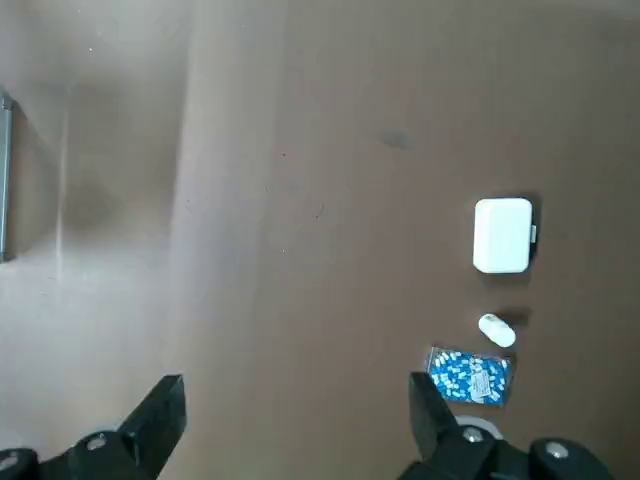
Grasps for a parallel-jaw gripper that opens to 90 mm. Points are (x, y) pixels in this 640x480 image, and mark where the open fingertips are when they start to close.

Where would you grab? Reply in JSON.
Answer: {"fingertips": [[484, 342], [507, 316]]}

